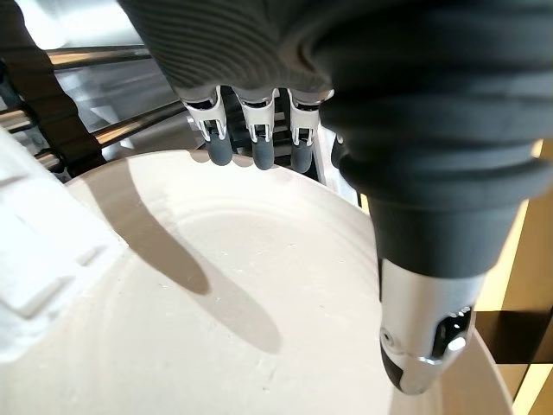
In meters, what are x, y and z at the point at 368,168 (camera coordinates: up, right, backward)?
(0.012, 0.019, -0.059)

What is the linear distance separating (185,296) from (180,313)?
0.035 ft

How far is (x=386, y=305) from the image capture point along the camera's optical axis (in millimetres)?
79

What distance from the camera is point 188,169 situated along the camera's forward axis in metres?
0.19

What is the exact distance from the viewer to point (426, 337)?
0.07 meters

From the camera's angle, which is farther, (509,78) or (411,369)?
(411,369)

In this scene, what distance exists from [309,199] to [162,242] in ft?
0.36

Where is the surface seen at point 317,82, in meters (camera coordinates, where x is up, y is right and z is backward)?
(0.037, 0.009, -0.071)

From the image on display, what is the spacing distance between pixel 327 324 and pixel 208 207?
0.393ft

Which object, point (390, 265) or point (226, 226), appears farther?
point (226, 226)

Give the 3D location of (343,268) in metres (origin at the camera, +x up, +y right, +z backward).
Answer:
(-0.033, 0.046, -0.202)

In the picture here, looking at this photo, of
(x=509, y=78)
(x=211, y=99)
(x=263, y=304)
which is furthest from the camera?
(x=263, y=304)

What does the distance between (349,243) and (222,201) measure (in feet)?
0.34

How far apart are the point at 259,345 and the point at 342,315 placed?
0.06 metres

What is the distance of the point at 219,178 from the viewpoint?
19.8 centimetres

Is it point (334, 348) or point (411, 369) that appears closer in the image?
point (411, 369)

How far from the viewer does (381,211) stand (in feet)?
0.21

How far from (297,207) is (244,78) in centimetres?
14.1

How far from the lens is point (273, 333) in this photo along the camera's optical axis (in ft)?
0.54

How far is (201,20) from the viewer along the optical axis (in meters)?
0.06

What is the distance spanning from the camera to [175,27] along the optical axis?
0.212ft

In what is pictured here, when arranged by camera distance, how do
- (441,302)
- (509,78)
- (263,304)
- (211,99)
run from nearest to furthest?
(509,78), (441,302), (211,99), (263,304)

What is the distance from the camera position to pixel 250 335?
0.16 meters
